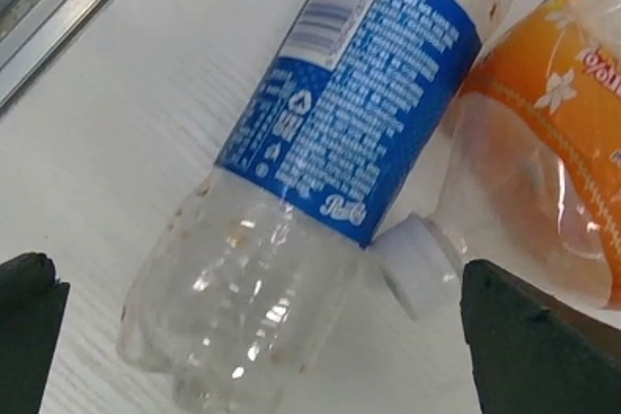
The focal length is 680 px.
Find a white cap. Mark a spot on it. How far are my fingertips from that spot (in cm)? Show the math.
Where the fingertips would meet: at (256, 270), depth ≈ 14.9 cm
White cap: at (419, 264), depth ≈ 20.3 cm
Forward = object depth - fingertip depth = 20.3 - 14.9 = 5.4 cm
Right of the fingertips ≈ 4.7 cm
Down from the fingertips ≈ 0.4 cm
Straight-line distance = √(forward² + right² + down²) = √(5.4² + 4.7² + 0.4²) = 7.2 cm
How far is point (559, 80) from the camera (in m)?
0.187
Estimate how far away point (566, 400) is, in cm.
9.3
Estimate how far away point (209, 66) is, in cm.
25.1
